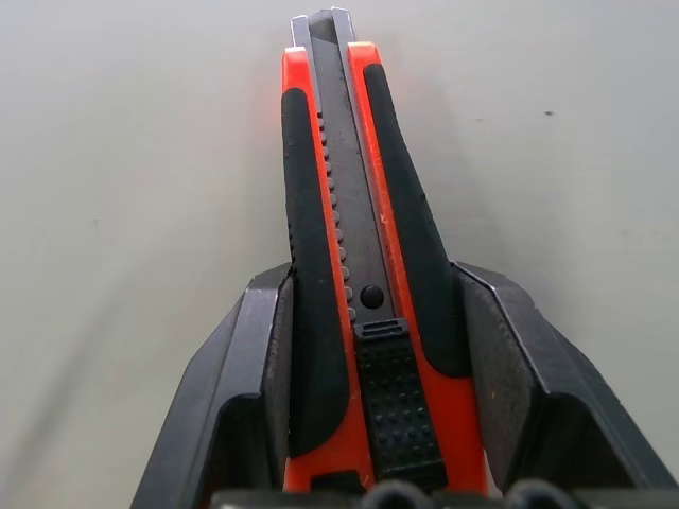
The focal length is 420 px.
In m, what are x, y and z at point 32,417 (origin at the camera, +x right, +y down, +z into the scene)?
(-0.072, 0.039, 0.097)

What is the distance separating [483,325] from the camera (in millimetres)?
73

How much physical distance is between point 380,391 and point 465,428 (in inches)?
0.66

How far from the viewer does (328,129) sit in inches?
4.37

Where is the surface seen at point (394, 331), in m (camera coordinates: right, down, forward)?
(0.011, 0.015, 0.083)

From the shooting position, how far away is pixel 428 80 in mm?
137

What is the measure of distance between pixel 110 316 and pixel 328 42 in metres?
0.098

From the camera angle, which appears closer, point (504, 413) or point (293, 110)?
point (504, 413)

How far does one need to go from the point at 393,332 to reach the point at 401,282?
1.1 centimetres

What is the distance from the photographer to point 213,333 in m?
0.069

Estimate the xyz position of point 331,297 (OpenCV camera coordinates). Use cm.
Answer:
(-0.1, 0.9, 8.4)

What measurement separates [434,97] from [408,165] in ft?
0.158

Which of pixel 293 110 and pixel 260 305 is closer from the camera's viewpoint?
pixel 260 305

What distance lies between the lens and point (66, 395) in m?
0.099

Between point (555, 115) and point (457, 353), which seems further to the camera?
point (555, 115)

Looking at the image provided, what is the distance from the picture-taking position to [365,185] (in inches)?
4.05

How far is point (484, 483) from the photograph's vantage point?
2.86 inches

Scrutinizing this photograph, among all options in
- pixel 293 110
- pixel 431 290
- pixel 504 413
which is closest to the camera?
pixel 504 413

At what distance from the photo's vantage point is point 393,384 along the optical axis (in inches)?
3.06

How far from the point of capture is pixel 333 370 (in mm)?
78

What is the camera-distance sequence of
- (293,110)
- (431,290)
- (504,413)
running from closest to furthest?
(504,413) < (431,290) < (293,110)
